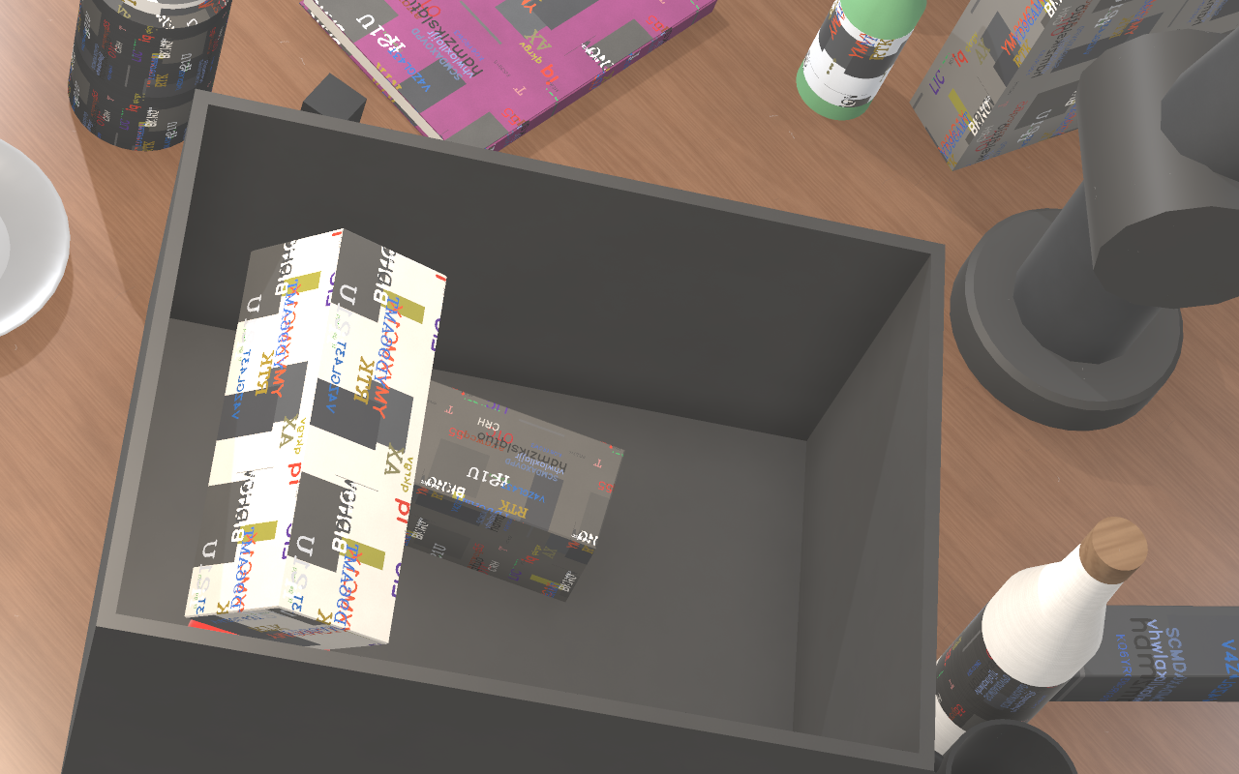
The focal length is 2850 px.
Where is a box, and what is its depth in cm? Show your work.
Pixel: (317, 444)
Opposite edges: (220, 419), (417, 453)
Size in pixels = sqrt((417 - 220)**2 + (453 - 419)**2) = 200 px
Real size ~ 10.1 cm
Depth = focal length * real size / size in pixels = 2850 * 10.1 / 200 = 143.9 cm
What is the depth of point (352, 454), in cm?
141.0
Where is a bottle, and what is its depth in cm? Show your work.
Pixel: (1034, 634)
Opposite edges: (992, 597), (1075, 675)
Size in pixels = sqrt((1075 - 992)**2 + (675 - 597)**2) = 114 px
Real size ~ 5.9 cm
Depth = focal length * real size / size in pixels = 2850 * 5.9 / 114 = 147.5 cm
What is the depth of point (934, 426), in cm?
145.3
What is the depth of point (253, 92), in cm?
171.2
